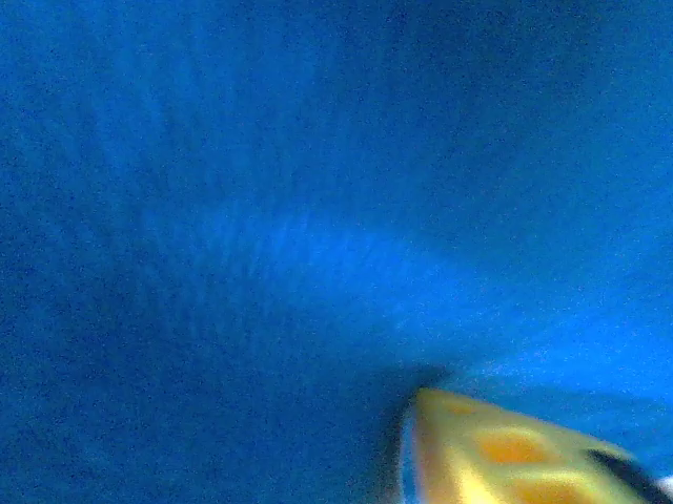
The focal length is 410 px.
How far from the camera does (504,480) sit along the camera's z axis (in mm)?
57
